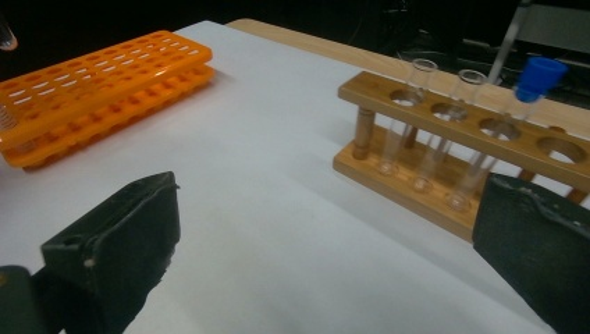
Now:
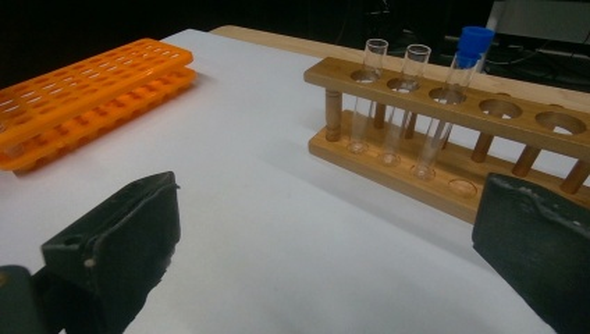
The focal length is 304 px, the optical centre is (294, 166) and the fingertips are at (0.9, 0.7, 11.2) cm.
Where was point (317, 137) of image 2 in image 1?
[343, 153]
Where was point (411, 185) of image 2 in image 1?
[443, 215]
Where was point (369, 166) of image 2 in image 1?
[398, 190]
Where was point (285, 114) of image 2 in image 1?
[308, 123]
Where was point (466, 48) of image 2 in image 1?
[531, 81]
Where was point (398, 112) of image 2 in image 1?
[438, 137]
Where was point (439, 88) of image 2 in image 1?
[489, 119]
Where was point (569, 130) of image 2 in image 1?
out of view
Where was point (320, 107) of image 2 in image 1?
[347, 120]
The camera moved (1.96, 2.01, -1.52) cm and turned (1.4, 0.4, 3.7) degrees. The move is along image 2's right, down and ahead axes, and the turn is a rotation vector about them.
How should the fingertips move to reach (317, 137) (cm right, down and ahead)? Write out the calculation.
Match in image 1: (343, 153)
Lens distortion: small
Without the rotation = (343, 153) rotated by (-1.4, -0.4, -3.7) degrees = (340, 157)
Disparity in x = 340 - 317 = 23 px
Pixels from centre = 340 - 294 = 46 px
Depth = (focal length · move right - pixels from centre · move ahead) / disparity = (304 · 1.96 - 46 · (-1.52)) / 23 = (595.84 - (-69.92)) / 23 = 665.76 / 23 = 28.9 cm
Right of the camera = (x - centre x) · depth / focal length = (317 - 294) · 28.9 / 304 = 2.2 cm
Down from the camera = (y - centre y) · depth / focal length = (137 - 166) · 28.9 / 304 = -2.8 cm
From the fingertips = (right, down, depth) - fingertips = (2.2, -2.8, 28.9) - (0.9, 0.7, 11.2) = (1.3, -3.5, 17.7) cm
Would closing now pinch that exact spot? no
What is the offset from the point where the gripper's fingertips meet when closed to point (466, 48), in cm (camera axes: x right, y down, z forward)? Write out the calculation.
Match in image 1: (531, 81)
Lens distortion: small
Without the rotation = (531, 81) rotated by (-1.4, -0.4, -3.7) degrees = (520, 75)
Disparity in x = 520 - 466 = 54 px
Pixels from centre = 520 - 294 = 226 px
Depth = (focal length · move right - pixels from centre · move ahead) / disparity = (304 · 1.96 - 226 · (-1.52)) / 54 = (595.84 - (-343.52)) / 54 = 939.36 / 54 = 17.4 cm
Right of the camera ≈ 10.0 cm
Down from the camera ≈ -6.8 cm
From the fingertips = (right, down, depth) - fingertips = (10.0, -6.8, 17.4) - (0.9, 0.7, 11.2) = (9.1, -7.5, 6.2) cm
Would closing now pinch that exact spot? no
